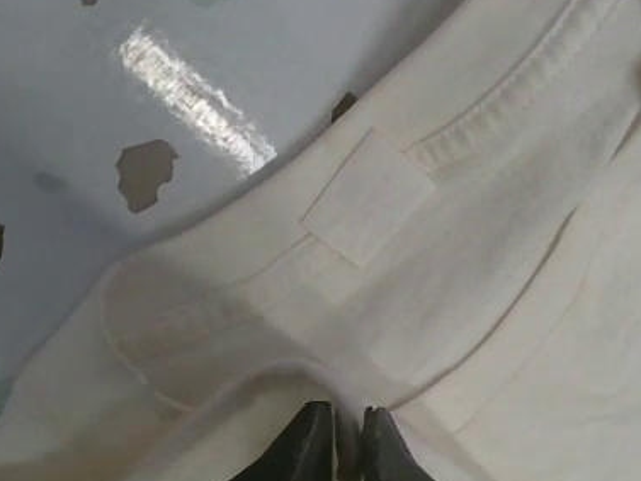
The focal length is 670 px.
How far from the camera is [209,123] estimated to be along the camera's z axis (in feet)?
0.52

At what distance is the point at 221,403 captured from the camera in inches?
6.83

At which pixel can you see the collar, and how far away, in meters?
(543, 82), 0.179 meters

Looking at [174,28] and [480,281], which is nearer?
[174,28]

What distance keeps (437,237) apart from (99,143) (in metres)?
0.09

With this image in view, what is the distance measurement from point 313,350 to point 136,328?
0.155ft

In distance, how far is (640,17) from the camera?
0.17 meters

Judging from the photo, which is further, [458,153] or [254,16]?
[458,153]

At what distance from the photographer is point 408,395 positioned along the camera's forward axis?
0.20 m

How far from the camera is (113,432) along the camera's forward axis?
6.60 inches

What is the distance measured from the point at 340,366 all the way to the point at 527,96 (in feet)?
0.30

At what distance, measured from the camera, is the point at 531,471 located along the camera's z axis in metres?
0.24

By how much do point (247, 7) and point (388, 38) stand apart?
1.43 inches

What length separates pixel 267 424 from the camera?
17.8 centimetres

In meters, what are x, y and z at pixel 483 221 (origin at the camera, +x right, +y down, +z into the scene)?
(0.047, -0.005, 0.189)

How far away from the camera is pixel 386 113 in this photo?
0.17m

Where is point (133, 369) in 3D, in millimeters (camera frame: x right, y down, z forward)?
(-46, 32, 166)
